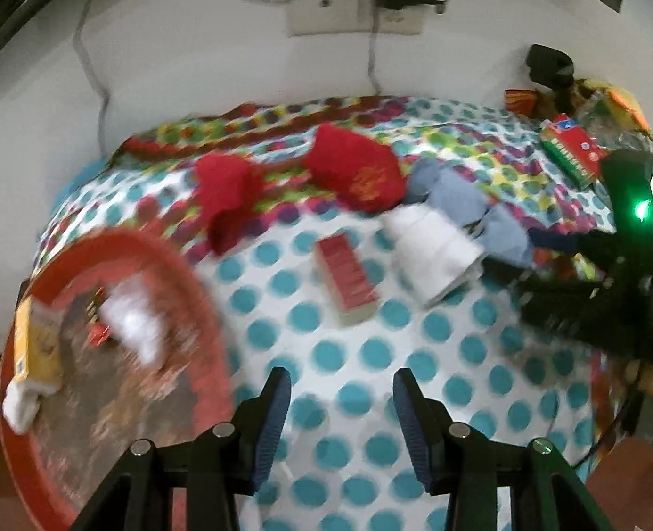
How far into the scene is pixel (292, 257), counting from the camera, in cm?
23.9
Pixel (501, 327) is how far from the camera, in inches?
7.9
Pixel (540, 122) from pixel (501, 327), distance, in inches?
17.3
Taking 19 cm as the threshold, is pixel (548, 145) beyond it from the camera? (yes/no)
yes
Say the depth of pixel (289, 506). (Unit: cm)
14.0
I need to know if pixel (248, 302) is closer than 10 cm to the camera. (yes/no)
no
